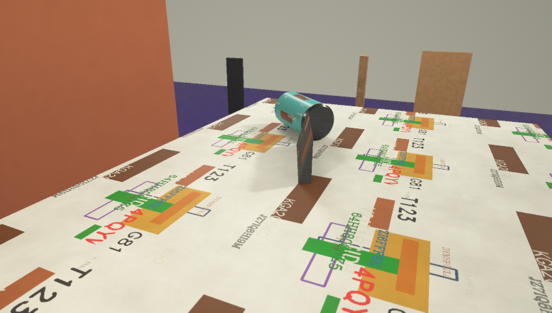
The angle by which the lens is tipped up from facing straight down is 69 deg.
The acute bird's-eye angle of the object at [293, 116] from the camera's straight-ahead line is 24 deg.
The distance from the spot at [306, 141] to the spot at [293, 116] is 0.15 meters.
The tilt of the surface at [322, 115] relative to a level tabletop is 90 deg.
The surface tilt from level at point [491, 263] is 0 deg.
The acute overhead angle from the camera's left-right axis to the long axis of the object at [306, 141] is 88 deg.
